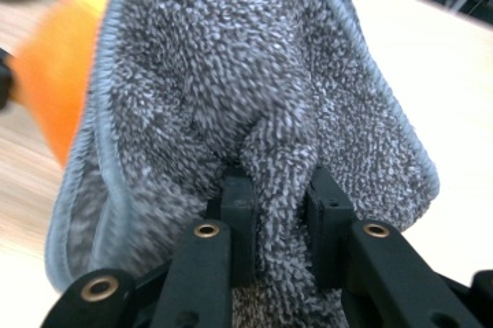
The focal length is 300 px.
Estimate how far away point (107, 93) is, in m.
0.086
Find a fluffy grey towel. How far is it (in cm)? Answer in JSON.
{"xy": [252, 89], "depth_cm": 9.0}
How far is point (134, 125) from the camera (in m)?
0.086
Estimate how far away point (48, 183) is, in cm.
17.2
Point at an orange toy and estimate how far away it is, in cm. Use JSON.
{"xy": [54, 89], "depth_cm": 9.8}
